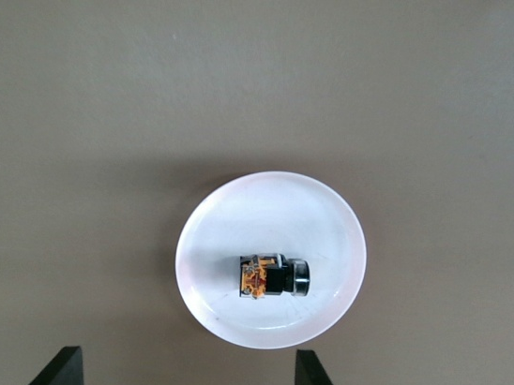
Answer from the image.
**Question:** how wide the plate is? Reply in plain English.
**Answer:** I'd say 18.2 centimetres.

